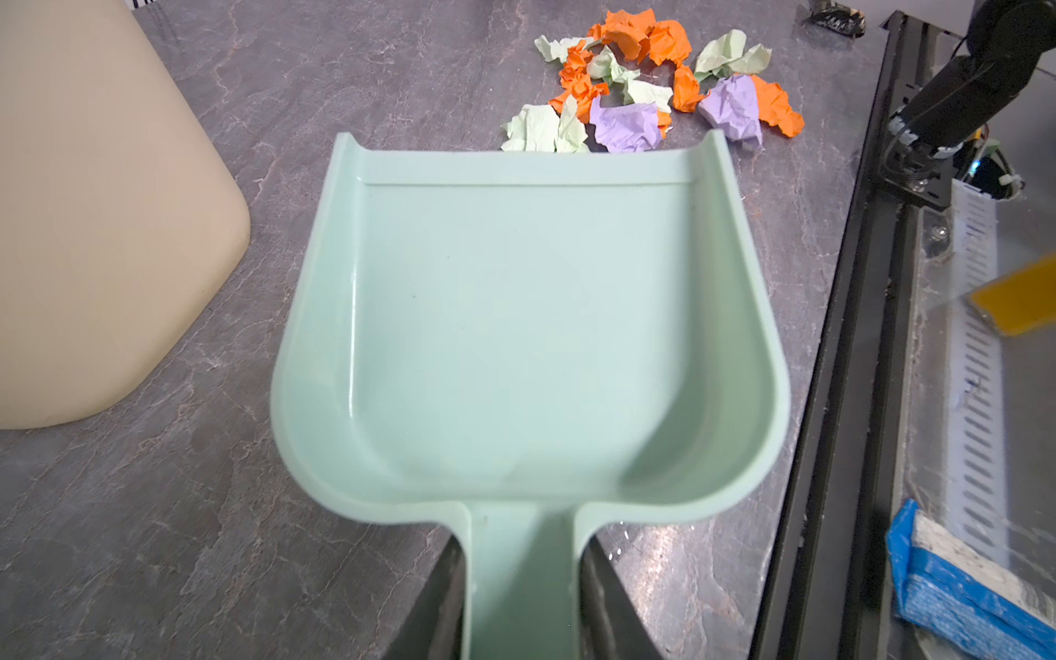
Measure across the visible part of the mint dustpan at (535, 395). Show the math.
True span: about 13.4 cm
Edges: (271, 397), (788, 394)
Apparent span = sqrt((788 - 271)^2 + (397 - 394)^2) = 517 px
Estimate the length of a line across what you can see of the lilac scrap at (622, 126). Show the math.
True span: about 6.4 cm
Edges: (592, 123), (659, 131)
Apparent span = sqrt((659 - 592)^2 + (131 - 123)^2) = 67 px
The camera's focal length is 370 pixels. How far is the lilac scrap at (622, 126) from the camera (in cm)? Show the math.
Depth = focal length * true span / apparent span = 370 * 6.4 / 67 = 35.3 cm
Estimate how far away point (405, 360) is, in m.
0.13
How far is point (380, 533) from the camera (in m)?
0.20
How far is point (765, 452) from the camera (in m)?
0.09
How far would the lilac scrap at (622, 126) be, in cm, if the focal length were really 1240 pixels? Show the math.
Depth = focal length * true span / apparent span = 1240 * 6.4 / 67 = 118.4 cm
